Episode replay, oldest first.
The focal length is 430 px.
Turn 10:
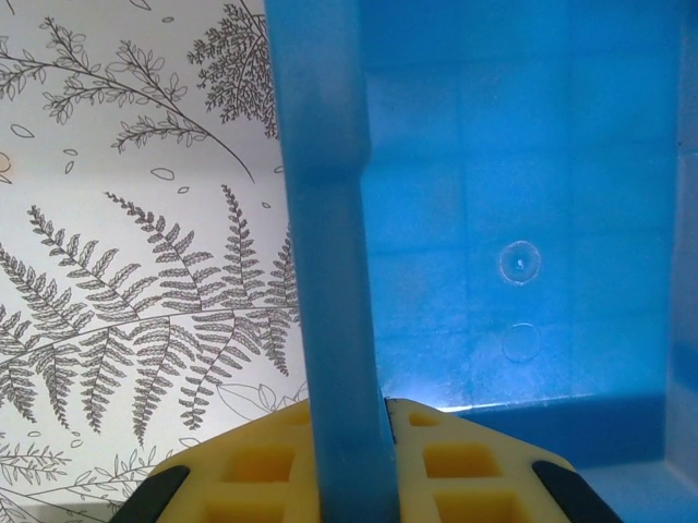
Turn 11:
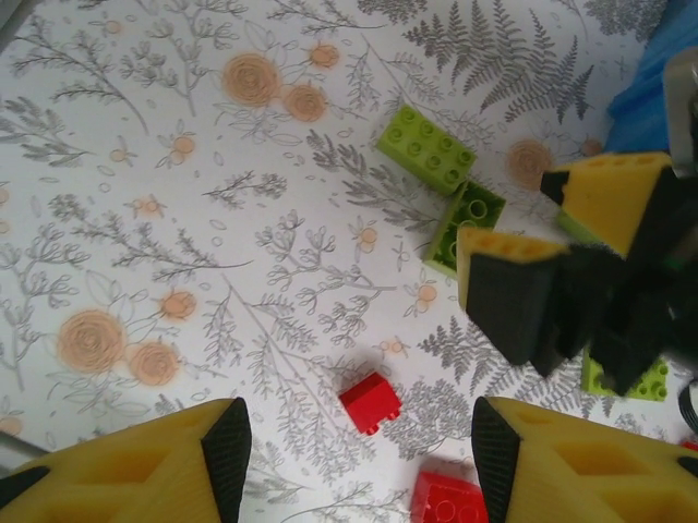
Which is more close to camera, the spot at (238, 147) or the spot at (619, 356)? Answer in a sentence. From the camera's viewpoint, the closer of the spot at (238, 147) and the spot at (619, 356) is the spot at (619, 356).
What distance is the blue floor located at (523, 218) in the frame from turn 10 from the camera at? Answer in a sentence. The range from the camera to the blue floor located at (523, 218) in the frame from turn 10 is 16.3 cm.
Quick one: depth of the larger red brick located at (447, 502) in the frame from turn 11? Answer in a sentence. The z-distance from the camera to the larger red brick located at (447, 502) in the frame from turn 11 is 26.7 cm.
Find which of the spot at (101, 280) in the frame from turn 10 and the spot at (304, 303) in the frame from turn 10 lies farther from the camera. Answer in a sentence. Between the spot at (101, 280) in the frame from turn 10 and the spot at (304, 303) in the frame from turn 10, the greater distance from the camera belongs to the spot at (101, 280) in the frame from turn 10.
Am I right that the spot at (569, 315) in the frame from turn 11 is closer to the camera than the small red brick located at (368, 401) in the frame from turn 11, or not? yes
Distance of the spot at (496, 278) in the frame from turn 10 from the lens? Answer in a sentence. The distance between the lens and the spot at (496, 278) in the frame from turn 10 is 16.6 cm.
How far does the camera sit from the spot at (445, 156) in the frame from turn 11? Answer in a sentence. The distance between the lens and the spot at (445, 156) in the frame from turn 11 is 29.4 cm.
